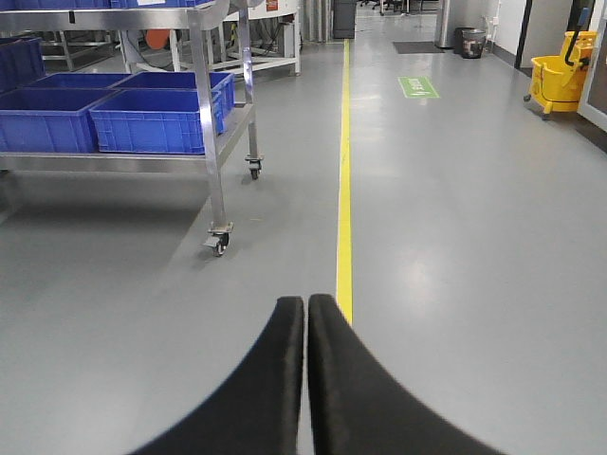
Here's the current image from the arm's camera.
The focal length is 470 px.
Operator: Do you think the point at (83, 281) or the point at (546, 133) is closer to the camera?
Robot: point at (83, 281)
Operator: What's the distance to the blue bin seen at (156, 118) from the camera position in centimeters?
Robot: 170
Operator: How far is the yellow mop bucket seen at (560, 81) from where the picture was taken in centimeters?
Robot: 303
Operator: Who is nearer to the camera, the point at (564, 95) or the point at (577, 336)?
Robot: point at (577, 336)
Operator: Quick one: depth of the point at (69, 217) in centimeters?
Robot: 214
